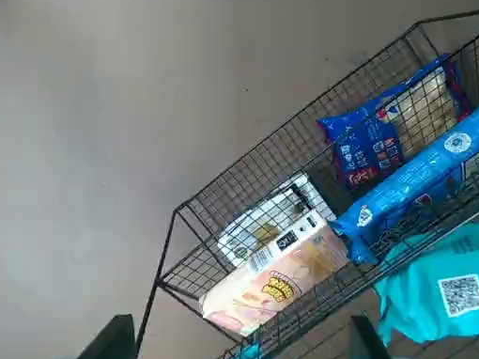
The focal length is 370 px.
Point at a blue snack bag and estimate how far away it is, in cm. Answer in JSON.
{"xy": [374, 213], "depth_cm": 34.0}
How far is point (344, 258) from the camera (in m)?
0.390
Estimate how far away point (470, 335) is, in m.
0.150
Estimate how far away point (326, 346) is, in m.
0.586
